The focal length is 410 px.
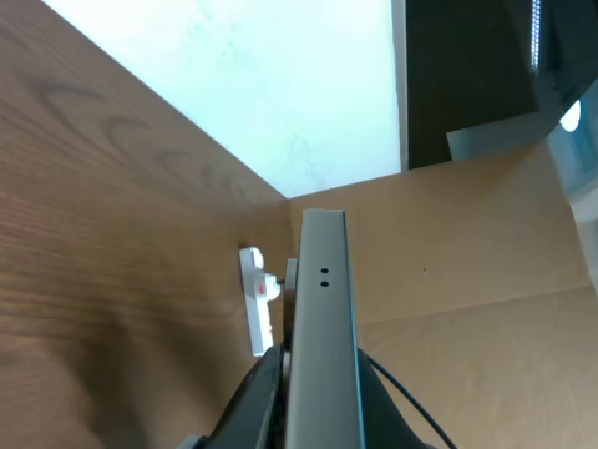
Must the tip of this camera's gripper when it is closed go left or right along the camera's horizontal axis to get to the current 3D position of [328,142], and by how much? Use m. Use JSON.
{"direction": "right", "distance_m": 0.062}

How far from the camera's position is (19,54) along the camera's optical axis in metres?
0.392

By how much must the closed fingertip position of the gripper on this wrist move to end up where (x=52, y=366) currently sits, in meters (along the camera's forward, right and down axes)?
(0.262, -0.215, 0.086)

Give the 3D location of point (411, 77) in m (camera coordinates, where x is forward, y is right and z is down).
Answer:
(0.711, 0.203, -0.262)

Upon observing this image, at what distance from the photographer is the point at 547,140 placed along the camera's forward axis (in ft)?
3.527

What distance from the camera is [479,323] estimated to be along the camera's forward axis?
1040 millimetres

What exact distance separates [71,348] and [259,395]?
373mm

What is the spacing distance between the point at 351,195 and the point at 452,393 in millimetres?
618

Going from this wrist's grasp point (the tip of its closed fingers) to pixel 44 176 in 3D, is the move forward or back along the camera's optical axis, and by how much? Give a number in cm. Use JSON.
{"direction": "forward", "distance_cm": 29.6}

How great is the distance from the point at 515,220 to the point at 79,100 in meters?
1.026

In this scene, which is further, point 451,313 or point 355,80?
point 451,313

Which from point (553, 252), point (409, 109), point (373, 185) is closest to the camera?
point (409, 109)

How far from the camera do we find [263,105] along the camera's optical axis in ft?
2.315

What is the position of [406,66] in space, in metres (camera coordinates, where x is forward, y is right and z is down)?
(0.679, 0.185, -0.269)

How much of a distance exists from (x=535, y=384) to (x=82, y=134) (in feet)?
3.617

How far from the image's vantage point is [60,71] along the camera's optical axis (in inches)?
17.28

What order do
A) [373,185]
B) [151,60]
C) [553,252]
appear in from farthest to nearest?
[373,185], [553,252], [151,60]

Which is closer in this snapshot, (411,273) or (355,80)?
(355,80)

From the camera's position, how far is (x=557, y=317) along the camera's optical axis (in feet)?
3.225

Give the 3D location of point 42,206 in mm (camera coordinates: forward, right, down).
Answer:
(382, -231, -16)

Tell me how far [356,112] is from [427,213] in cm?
47.8

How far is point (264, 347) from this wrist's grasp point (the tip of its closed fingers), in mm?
715

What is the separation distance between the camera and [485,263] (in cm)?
105.9

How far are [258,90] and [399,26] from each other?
9.23 inches

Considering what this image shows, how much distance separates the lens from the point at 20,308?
0.340 metres

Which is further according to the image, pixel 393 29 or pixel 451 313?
pixel 451 313

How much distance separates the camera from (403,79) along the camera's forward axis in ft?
2.277
